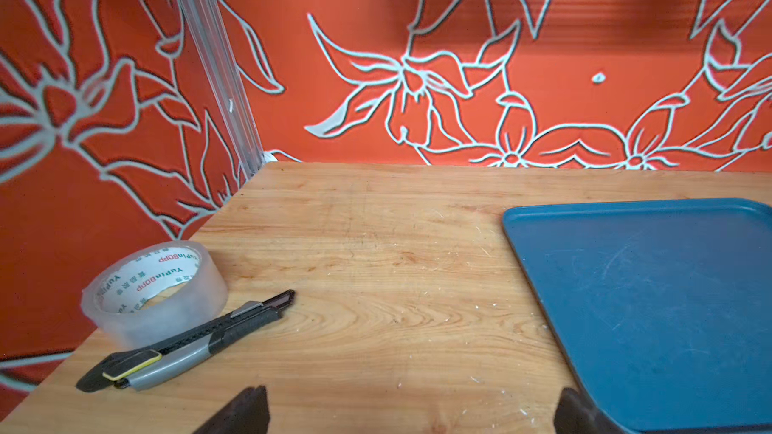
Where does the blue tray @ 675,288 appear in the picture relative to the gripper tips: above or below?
Above.
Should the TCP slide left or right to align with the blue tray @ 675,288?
Right.
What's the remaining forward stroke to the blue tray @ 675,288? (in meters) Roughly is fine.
About 0.18 meters.
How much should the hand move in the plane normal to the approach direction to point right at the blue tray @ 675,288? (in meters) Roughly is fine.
0.27 meters right, 0.08 meters down.
